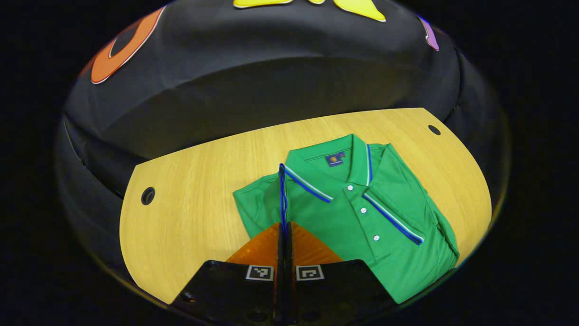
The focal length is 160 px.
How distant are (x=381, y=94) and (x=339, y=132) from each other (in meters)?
0.210

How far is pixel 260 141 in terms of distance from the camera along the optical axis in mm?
327

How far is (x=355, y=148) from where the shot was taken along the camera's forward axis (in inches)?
10.70

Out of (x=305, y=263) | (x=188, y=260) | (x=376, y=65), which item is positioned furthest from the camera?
(x=376, y=65)

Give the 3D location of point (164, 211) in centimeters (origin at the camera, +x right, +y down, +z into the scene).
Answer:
(-24.3, 10.7, 20.8)

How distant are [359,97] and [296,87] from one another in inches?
7.14

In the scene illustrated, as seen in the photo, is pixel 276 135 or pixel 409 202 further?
pixel 276 135

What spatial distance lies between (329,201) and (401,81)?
431mm

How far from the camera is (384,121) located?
0.344 meters

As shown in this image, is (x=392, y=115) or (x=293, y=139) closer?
(x=293, y=139)

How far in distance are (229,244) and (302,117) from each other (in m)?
0.343

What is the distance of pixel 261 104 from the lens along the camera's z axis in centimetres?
30.2

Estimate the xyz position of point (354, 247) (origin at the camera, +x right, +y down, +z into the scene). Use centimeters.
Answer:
(8.4, 12.3, 15.4)

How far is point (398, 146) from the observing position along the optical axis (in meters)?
0.277

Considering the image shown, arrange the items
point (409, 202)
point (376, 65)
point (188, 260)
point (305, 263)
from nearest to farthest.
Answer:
point (305, 263)
point (188, 260)
point (409, 202)
point (376, 65)

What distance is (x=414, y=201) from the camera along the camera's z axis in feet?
0.587

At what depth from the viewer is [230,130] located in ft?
1.114

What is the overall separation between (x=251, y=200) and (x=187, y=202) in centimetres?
13.1

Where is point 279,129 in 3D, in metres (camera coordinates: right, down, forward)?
(-0.023, -0.089, 0.351)

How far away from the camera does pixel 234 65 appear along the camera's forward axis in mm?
205

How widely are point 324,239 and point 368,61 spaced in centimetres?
40.4

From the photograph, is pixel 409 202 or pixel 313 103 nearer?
pixel 409 202

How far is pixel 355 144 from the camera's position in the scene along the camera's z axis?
28.0cm
